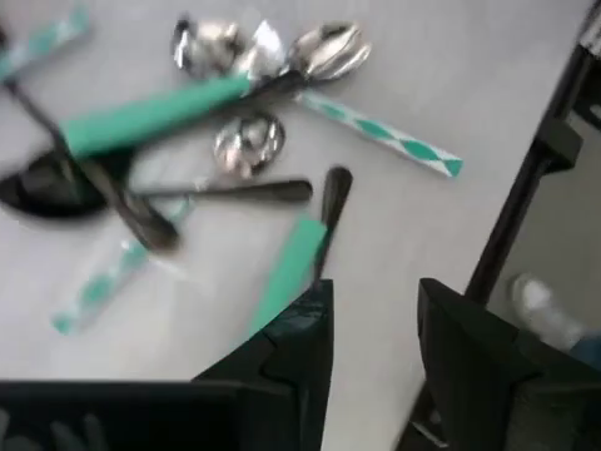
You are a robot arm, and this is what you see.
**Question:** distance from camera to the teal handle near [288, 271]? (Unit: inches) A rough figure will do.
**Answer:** About 10 in

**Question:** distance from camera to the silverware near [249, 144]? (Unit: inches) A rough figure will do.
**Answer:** About 10 in

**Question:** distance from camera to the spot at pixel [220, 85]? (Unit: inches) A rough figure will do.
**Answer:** About 10 in

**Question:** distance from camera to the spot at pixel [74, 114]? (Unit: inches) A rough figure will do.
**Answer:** About 10 in

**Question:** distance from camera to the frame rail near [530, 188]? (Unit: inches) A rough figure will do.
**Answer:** About 12 in

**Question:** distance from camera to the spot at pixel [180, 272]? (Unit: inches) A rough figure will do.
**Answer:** About 10 in

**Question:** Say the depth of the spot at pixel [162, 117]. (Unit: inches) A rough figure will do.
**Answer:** About 10 in

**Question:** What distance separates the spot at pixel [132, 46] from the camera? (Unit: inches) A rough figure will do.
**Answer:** About 10 in

